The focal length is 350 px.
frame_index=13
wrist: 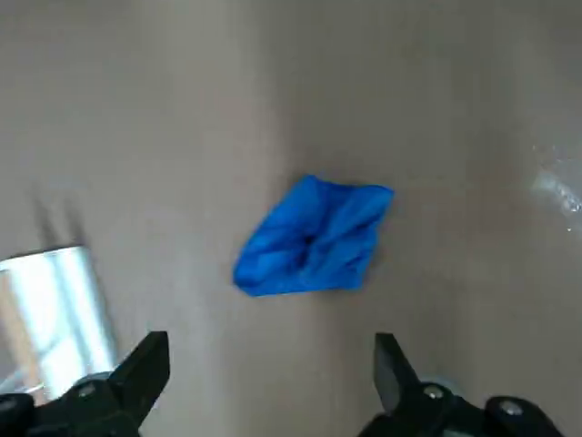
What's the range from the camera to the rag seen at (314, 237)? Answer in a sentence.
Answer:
The depth is 438 millimeters.
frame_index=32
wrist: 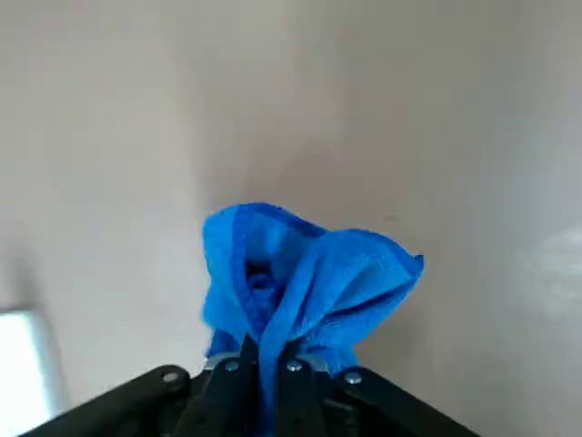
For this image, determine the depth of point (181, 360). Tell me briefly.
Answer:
Roughly 273 millimeters.
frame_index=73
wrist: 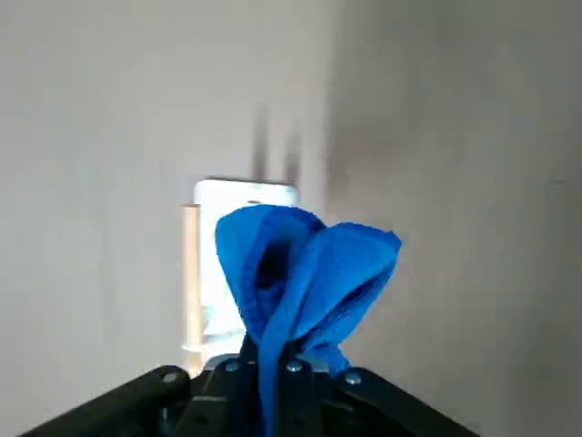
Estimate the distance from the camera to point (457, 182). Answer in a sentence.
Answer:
It's 370 millimeters away.
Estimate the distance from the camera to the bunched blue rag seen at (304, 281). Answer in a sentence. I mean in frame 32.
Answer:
It's 131 millimeters away.
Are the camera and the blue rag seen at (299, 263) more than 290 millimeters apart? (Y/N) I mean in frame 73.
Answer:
N
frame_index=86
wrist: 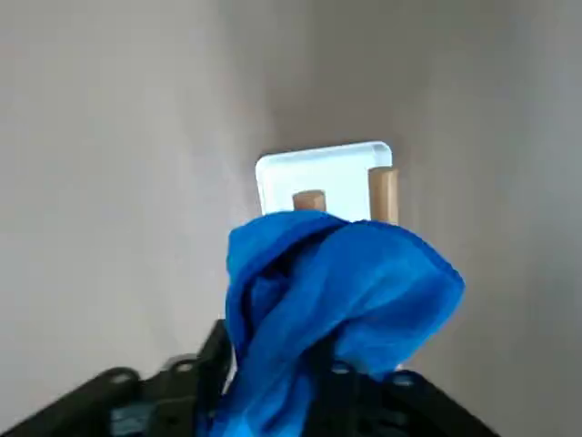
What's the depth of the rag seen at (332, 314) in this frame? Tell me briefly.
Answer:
Roughly 131 millimeters from the viewpoint.
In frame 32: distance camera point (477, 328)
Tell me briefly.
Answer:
Maybe 274 millimeters.
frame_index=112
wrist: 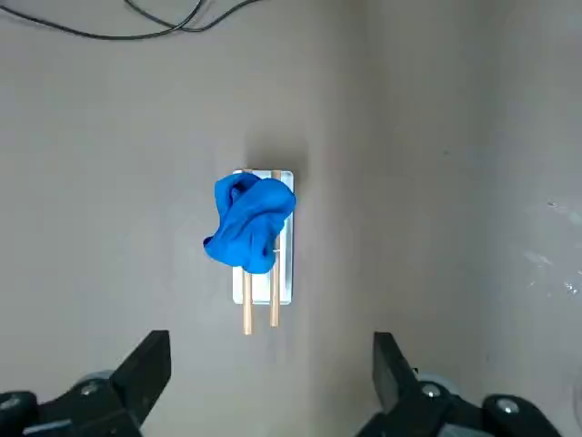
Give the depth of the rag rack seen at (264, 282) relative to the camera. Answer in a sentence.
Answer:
That's 609 millimeters.
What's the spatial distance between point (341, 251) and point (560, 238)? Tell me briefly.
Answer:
Approximately 405 millimeters.
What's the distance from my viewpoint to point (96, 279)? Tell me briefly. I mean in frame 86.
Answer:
321 millimeters.
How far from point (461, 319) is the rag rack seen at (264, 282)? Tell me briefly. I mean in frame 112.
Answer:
Close to 378 millimeters.
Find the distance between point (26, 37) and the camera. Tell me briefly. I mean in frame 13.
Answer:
393 millimeters or so.
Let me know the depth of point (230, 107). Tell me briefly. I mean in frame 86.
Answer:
270 millimeters.
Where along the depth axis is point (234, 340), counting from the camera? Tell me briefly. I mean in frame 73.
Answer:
418 millimeters.
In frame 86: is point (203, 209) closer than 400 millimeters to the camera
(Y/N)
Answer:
Y
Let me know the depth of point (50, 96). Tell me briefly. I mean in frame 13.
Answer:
About 403 millimeters.
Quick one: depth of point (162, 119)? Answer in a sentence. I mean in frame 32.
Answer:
It's roughly 246 millimeters from the lens.
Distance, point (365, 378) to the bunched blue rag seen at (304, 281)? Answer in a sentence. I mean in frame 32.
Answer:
That's roughly 41 millimeters.
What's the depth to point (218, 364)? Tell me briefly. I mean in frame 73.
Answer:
Somewhere near 109 millimeters.
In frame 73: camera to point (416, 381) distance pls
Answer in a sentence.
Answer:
It's about 433 millimeters away.
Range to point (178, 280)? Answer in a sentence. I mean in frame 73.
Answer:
I'd say 423 millimeters.
